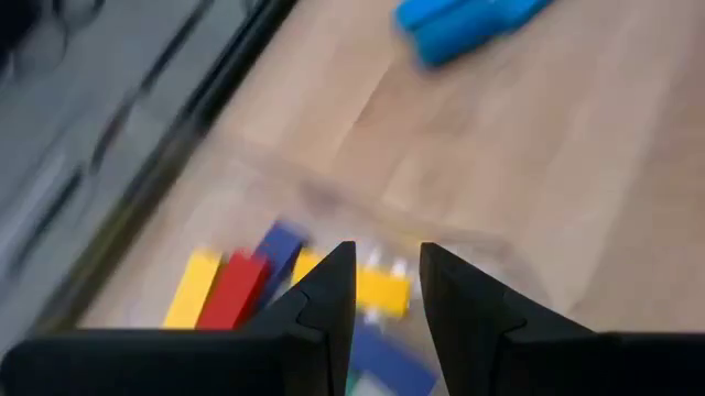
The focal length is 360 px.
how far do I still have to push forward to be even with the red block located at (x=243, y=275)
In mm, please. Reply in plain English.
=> Roughly 97 mm ahead of the tips.
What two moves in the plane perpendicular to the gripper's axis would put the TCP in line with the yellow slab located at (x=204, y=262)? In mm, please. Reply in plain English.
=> You'd move 115 mm left and 69 mm down.
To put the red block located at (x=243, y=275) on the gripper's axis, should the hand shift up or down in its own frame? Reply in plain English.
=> Move the gripper down.
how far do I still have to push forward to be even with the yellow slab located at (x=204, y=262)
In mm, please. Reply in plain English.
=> Roughly 120 mm ahead of the tips.
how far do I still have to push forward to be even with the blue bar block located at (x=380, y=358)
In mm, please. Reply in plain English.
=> Roughly 66 mm ahead of the tips.
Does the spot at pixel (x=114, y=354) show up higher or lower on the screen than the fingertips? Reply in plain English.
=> The spot at pixel (x=114, y=354) is lower in the photo.
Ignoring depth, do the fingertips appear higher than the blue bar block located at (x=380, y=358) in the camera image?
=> Yes.
